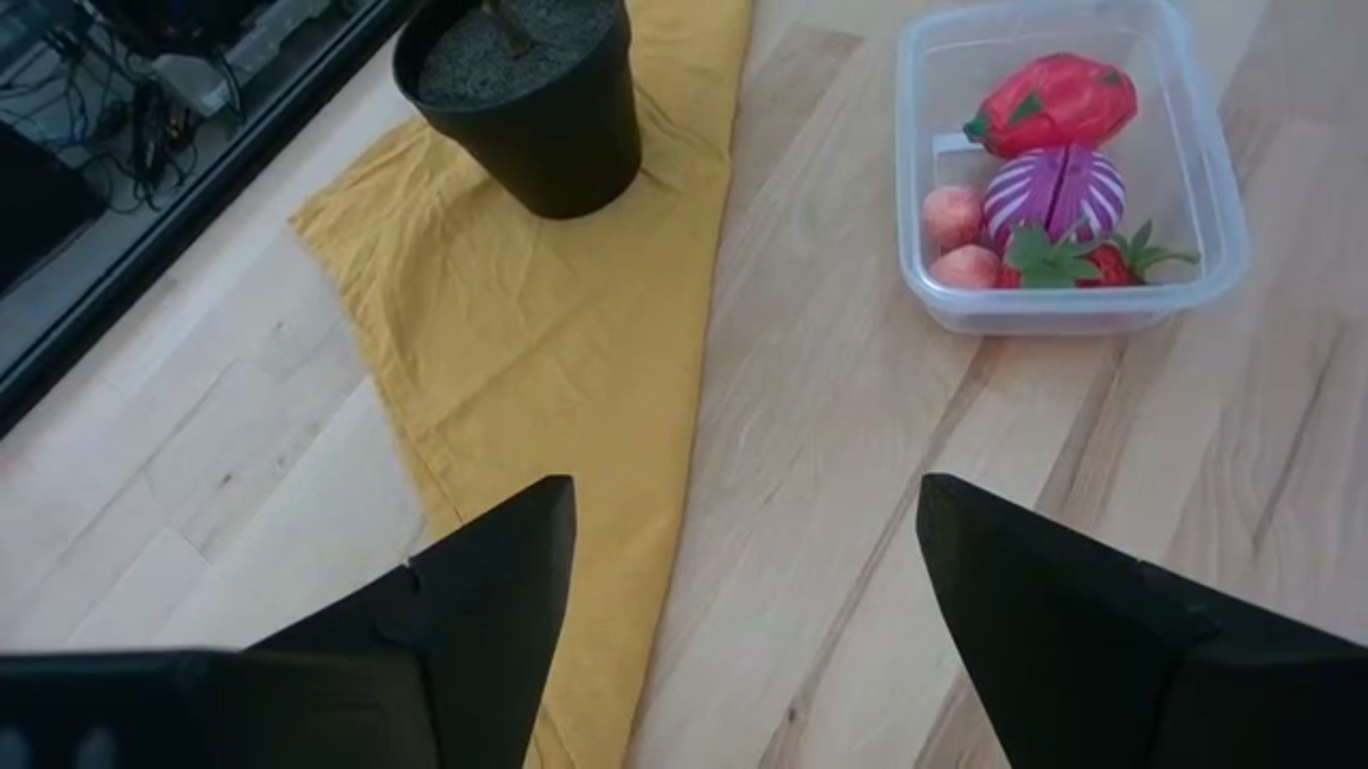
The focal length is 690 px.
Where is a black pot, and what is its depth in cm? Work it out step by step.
Position in the image: (552, 139)
Edge pixels: (417, 108), (633, 108)
Span in pixels = 633 - 417 = 216 px
Real span: about 10.5 cm
Depth = focal length * real span / span in pixels = 690 * 10.5 / 216 = 33.5 cm
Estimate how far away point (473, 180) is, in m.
0.423
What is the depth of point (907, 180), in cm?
29.3
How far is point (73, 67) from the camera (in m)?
2.073
